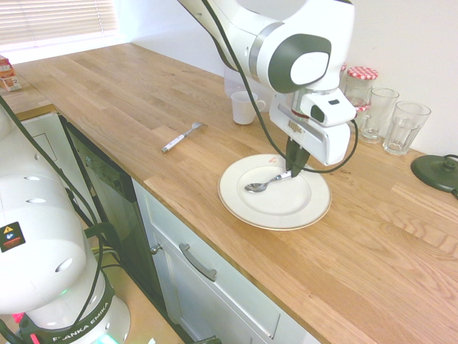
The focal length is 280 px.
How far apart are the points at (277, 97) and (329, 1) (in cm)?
21.4
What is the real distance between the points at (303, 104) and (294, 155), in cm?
14.9
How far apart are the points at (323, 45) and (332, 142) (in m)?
0.158
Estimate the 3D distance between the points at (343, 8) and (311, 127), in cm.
19.4
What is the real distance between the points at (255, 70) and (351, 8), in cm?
16.1
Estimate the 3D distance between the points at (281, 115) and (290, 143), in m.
0.062
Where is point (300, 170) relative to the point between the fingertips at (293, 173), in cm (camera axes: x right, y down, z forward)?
1.0, -0.6, -2.0
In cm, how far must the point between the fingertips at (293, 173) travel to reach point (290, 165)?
2.5
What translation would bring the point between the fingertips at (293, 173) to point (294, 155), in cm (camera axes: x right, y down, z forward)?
-0.5, -3.9, -3.0
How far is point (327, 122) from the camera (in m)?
0.461
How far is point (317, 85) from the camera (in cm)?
46.6
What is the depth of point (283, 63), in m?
0.382
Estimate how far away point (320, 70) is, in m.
0.413
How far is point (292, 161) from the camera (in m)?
0.623
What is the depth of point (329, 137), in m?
0.476
